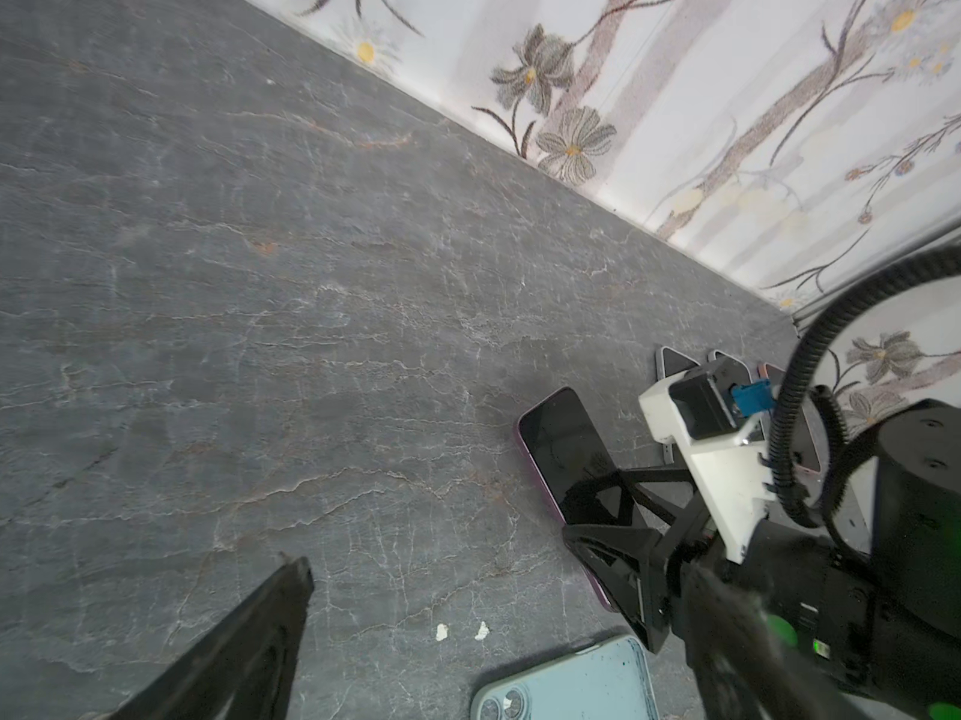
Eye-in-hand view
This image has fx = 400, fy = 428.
Which direction, left or right, do you sweep the pink-cased phone near 556,511 to get it closer to the gripper, as the camera sees it? Format: JSON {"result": "left"}
Which direction, left or right, do you sweep the bare dark phone near 576,471 to get it farther from the gripper, as the camera sees it? Format: JSON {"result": "right"}
